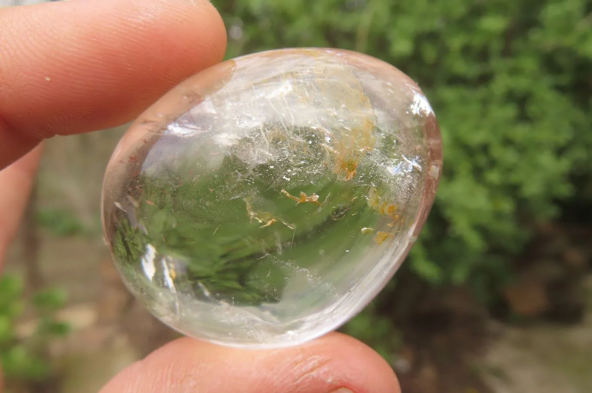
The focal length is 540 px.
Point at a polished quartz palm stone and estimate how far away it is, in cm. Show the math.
Pixel: (273, 195)
Edge pixels: (121, 273), (431, 110)
Size in pixels = sqrt((431 - 121)^2 + (273 - 110)^2) = 350 px
True size ≈ 4.4 cm
Depth = focal length * true size / size in pixels = 540 * 4.4 / 350 = 6.8 cm
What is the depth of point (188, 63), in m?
0.078
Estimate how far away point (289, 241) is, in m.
0.066
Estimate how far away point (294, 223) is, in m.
0.066
